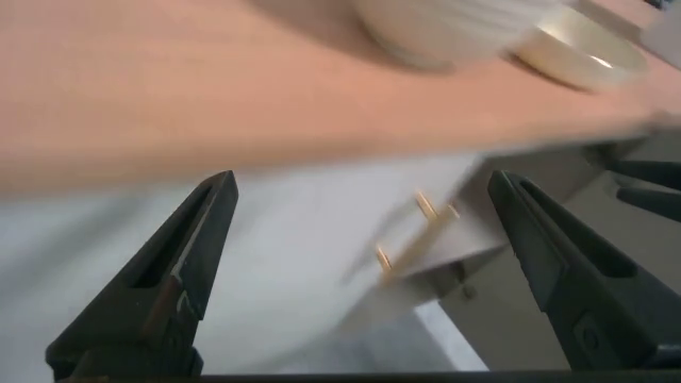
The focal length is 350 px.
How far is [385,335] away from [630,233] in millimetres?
616

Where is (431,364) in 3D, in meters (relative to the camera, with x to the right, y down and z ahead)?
(0.247, 0.449, 0.931)

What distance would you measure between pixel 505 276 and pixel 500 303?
0.220ft

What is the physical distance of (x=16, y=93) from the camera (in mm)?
123

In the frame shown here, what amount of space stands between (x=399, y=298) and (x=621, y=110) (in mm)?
597

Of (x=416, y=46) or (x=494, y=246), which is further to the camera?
(x=494, y=246)

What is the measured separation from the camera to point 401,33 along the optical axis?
222mm

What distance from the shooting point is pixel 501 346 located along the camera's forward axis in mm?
771

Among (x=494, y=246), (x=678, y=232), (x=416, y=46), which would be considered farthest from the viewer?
(x=494, y=246)

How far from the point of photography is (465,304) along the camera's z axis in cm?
83.2

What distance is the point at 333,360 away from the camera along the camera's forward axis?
854 mm

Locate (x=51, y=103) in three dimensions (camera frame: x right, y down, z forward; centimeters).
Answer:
(-10.4, -3.4, 12.4)

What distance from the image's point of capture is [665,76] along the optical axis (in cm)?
45.6

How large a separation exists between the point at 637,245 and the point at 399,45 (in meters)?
0.517

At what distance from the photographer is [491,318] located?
77.4 centimetres

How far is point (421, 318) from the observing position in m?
1.008
